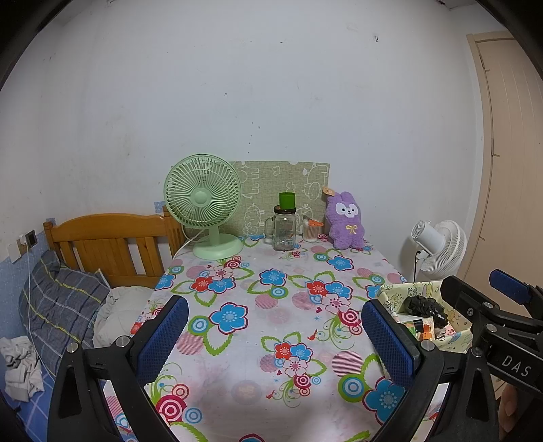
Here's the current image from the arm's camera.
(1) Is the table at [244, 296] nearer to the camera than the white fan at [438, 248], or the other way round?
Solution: Going with the table.
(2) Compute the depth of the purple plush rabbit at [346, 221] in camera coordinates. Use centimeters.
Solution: 70.7 cm.
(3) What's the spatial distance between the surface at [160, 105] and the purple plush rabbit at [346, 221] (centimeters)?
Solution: 81.9 cm or so.
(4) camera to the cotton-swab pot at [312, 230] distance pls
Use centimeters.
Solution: Roughly 75.2 cm.
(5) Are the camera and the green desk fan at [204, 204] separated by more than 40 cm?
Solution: yes
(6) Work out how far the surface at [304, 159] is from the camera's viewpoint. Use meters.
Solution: Depth: 0.730 m.
